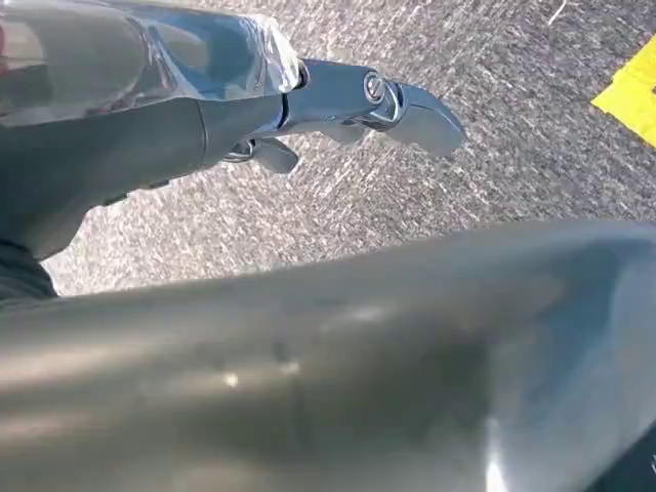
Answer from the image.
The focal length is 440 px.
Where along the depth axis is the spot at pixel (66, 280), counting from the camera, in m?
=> In camera coordinates, the spot at pixel (66, 280) has a depth of 1.161 m.
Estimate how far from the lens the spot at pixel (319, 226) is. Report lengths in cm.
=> The depth of the spot at pixel (319, 226) is 70.1 cm.
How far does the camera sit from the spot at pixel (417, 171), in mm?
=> In camera coordinates, the spot at pixel (417, 171) has a depth of 604 mm.
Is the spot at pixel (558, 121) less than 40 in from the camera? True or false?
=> True.
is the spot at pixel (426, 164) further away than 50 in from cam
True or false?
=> False.
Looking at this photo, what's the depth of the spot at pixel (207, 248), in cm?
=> Along the camera's viewing axis, the spot at pixel (207, 248) is 85.3 cm out.
